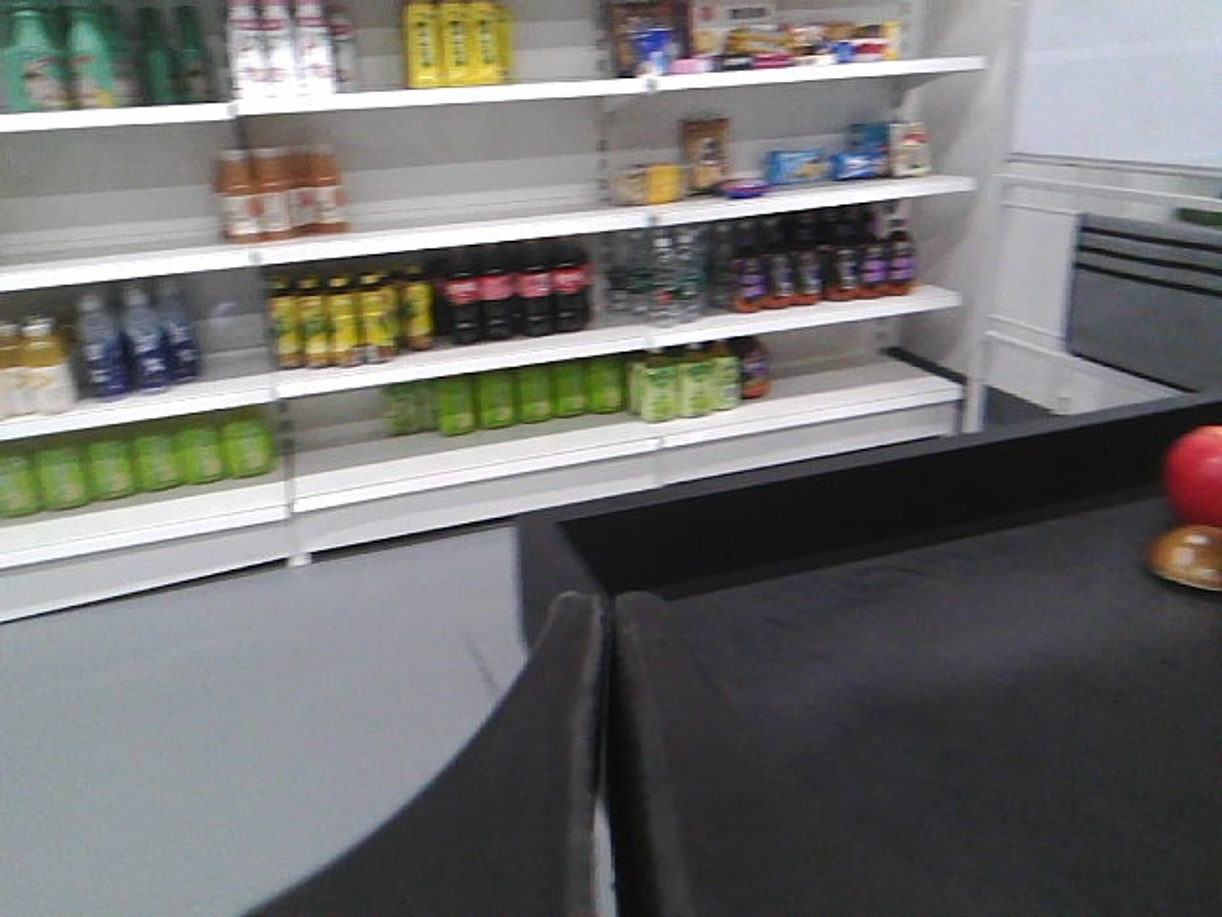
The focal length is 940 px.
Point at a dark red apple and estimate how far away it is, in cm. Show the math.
Location: (1194, 457)
Edge pixels: (1192, 430), (1192, 522)
Apparent size = 522 - 430 = 92 px
Real size ~ 7.2 cm
Depth = focal length * real size / apparent size = 940 * 7.2 / 92 = 73.6 cm
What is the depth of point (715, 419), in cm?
247.0
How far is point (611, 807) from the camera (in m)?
0.105
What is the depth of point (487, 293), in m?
2.286
